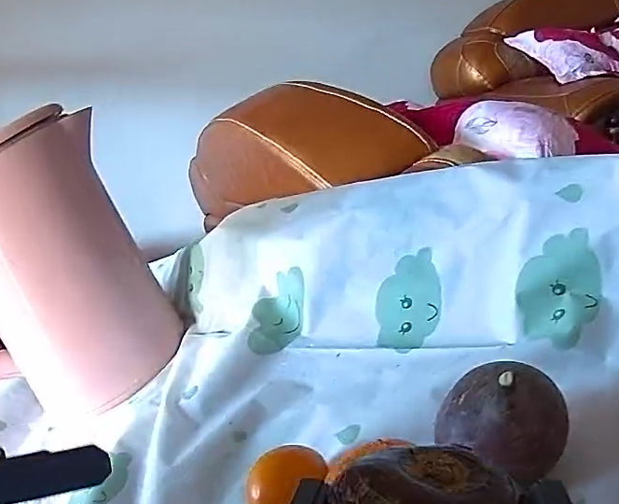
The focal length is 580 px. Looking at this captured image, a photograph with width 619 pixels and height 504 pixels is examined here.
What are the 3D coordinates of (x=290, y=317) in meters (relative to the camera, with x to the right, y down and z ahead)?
(-0.013, 0.043, 0.377)

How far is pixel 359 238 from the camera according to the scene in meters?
0.36

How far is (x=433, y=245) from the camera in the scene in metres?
0.32

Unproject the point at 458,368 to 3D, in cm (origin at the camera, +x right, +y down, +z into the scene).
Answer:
(6.9, 5.4, 25.8)

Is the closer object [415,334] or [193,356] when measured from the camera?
[415,334]

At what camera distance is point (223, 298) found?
430 millimetres

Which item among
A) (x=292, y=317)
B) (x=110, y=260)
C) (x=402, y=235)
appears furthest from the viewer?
(x=110, y=260)

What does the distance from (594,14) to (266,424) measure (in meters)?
2.92

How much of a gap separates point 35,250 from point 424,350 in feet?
0.90

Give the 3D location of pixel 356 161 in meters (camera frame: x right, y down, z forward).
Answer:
(0.095, -0.192, 1.198)

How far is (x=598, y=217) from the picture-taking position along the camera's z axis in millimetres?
258

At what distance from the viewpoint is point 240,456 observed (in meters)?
0.28

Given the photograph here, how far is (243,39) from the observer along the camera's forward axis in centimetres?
232.7

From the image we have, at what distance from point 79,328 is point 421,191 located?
25.6cm

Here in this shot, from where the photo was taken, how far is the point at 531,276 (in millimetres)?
270

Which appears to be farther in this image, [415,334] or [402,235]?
[402,235]

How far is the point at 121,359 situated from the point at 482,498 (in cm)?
35.4

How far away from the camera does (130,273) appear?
0.42 meters

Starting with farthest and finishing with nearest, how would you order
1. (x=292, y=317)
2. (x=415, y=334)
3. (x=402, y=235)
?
1. (x=292, y=317)
2. (x=402, y=235)
3. (x=415, y=334)

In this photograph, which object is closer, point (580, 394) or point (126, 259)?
point (580, 394)

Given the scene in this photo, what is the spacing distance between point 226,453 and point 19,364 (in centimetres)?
23.6

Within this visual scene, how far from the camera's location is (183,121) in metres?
2.32
